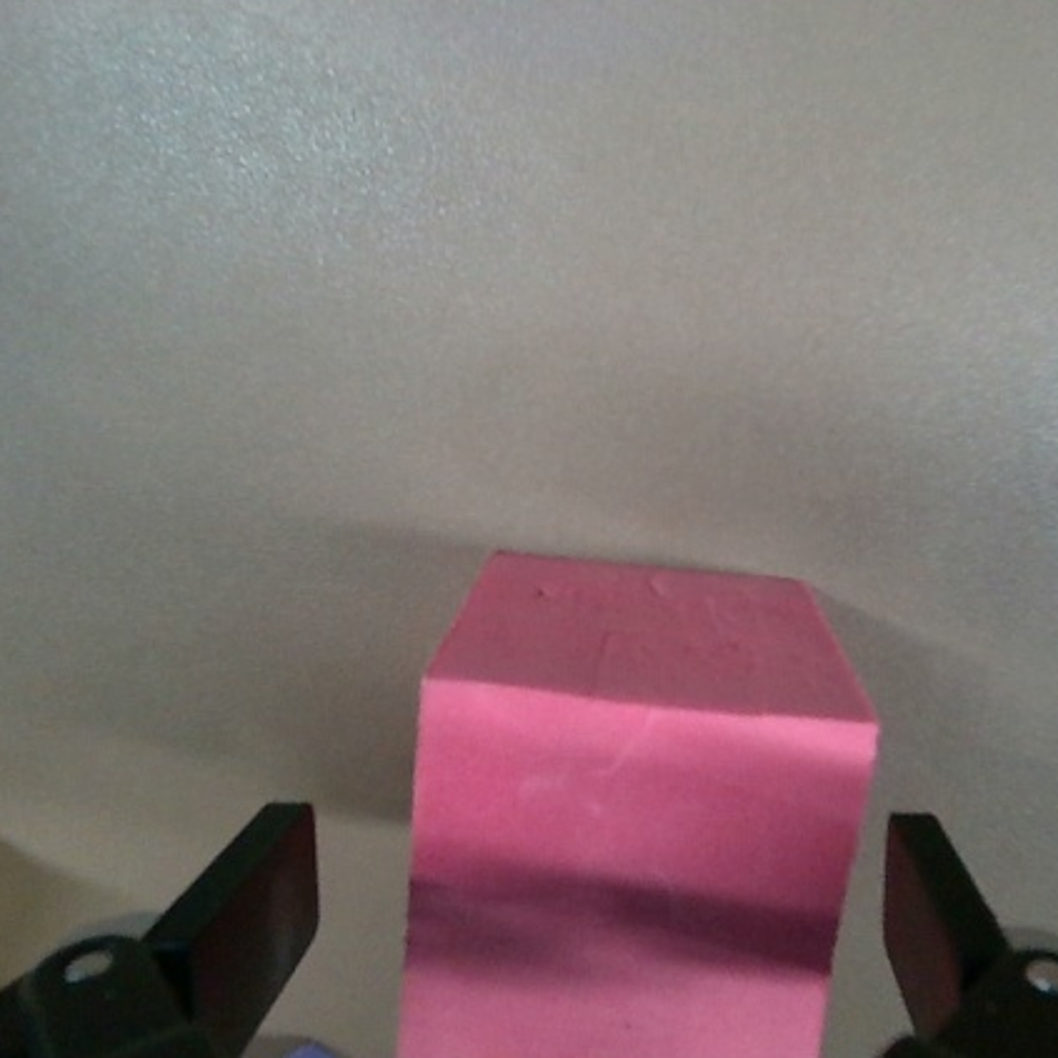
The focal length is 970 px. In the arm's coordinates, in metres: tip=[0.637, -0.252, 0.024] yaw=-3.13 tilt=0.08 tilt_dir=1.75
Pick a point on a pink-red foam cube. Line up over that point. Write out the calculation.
Pink-red foam cube: at (636, 851)
Going straight down, the gripper lands at: (602, 862)
Offset right in the picture ≈ 0.006 m
Offset up in the picture ≈ 0.020 m
Picture right, in the arm's axes = (cos(yaw), sin(yaw)) = (cos(-3.13), sin(-3.13)) = (-1.000, -0.012)
Picture up, in the arm's axes = (-sin(yaw), cos(yaw)) = (0.012, -1.000)
Move = offset right × picture right + offset up × picture up = 0.006 × (-1.000, -0.012) + 0.020 × (0.012, -1.000) = (-0.006, -0.020) m
Target = tip + move = (0.637, -0.252) + (-0.006, -0.020) = (0.631, -0.272) m
Length of the move = √((-0.006)² + (-0.020)²) = 0.021 m
Lined up to begin with (within 0.02 m)? 0.021 ≥ 0.02, so no
